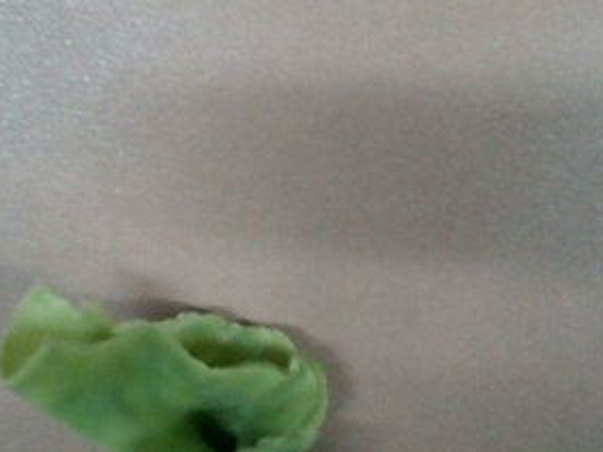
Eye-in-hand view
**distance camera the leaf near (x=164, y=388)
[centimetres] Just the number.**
13.3

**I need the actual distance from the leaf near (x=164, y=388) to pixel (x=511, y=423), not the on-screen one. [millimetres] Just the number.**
67

